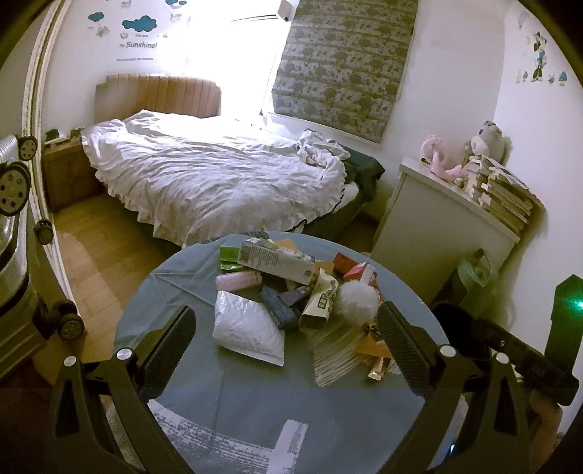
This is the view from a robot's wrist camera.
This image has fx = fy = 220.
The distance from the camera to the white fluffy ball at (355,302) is 28.4 centimeters.
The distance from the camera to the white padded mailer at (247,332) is 26.4 centimeters.
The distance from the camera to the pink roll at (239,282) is 33.6 centimeters.
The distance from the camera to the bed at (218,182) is 81.7 centimeters.
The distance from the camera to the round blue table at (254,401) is 20.8 centimeters.
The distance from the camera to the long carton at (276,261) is 34.2 centimeters.
